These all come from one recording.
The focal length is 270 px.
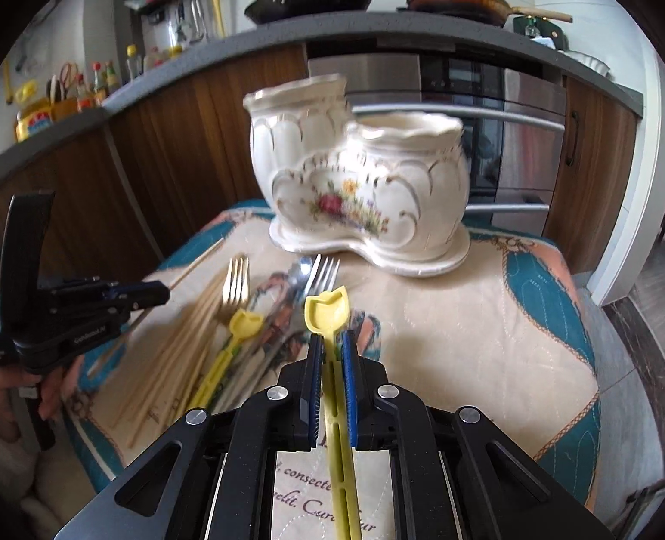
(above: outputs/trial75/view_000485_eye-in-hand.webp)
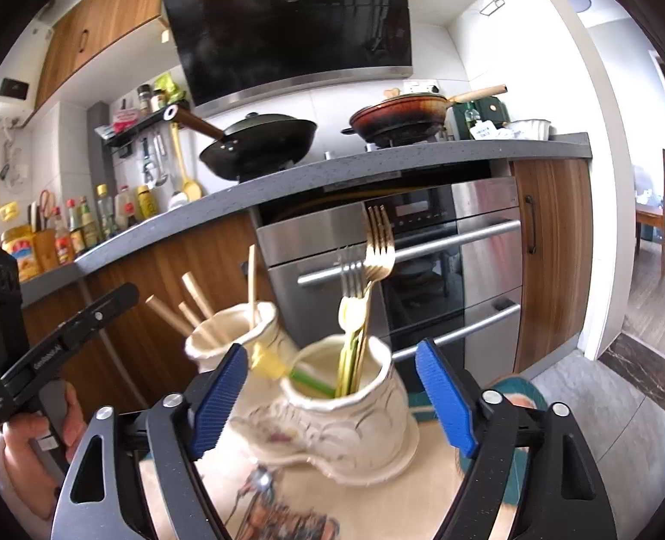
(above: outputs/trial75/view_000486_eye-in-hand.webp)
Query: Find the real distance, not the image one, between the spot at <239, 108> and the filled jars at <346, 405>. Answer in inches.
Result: 43.1 inches
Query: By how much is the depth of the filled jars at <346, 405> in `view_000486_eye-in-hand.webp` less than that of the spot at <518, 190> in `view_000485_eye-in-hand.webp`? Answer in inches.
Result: 14.2 inches
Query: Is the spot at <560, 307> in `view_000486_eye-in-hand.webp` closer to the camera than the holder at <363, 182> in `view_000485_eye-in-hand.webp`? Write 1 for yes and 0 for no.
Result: 0
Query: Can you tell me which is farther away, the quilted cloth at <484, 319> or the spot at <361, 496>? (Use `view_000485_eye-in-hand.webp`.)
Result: the quilted cloth at <484, 319>
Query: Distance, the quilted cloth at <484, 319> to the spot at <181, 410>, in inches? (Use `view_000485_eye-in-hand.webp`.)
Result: 8.5 inches
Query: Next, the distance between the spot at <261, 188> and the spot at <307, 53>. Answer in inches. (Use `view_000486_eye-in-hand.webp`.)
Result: 29.3 inches
